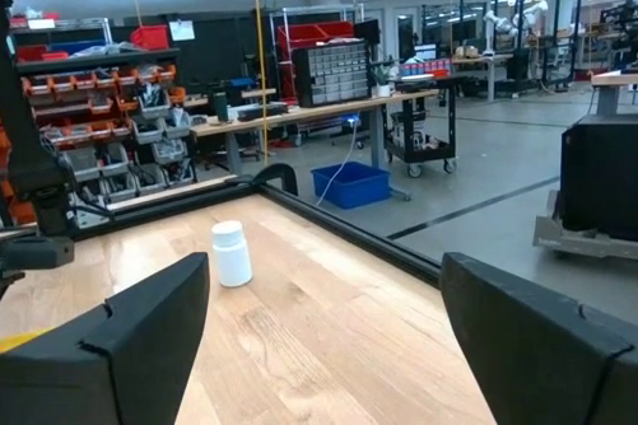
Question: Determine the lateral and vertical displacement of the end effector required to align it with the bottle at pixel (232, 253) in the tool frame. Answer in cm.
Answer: It's 6.9 centimetres left and 16.9 centimetres down in the gripper's frame.

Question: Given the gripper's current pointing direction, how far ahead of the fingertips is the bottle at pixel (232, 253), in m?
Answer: 0.323 metres more.

